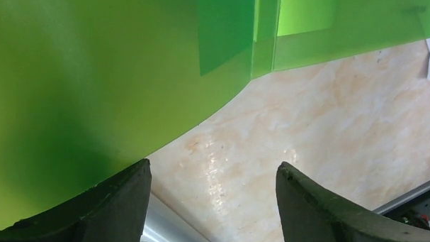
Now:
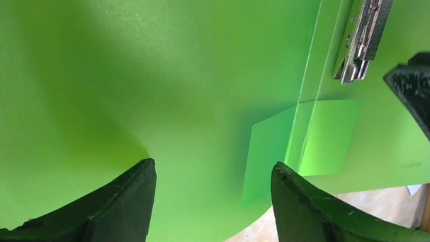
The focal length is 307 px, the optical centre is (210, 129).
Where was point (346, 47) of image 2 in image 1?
out of view
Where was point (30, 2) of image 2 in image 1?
out of view
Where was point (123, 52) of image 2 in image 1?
out of view
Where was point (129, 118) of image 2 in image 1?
out of view
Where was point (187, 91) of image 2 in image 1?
out of view
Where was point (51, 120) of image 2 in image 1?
out of view
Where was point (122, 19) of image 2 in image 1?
out of view
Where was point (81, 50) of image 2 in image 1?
out of view
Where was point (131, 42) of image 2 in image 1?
out of view
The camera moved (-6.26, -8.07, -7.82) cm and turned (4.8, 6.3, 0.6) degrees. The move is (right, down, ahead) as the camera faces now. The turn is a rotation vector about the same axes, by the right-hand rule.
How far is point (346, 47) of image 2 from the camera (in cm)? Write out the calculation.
Match in image 1: out of view, so can't triangulate
Depth by eye ≈ 21.3 cm
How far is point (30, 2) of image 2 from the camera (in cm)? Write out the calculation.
Match in image 1: out of view, so can't triangulate
Depth by eye ≈ 11.7 cm
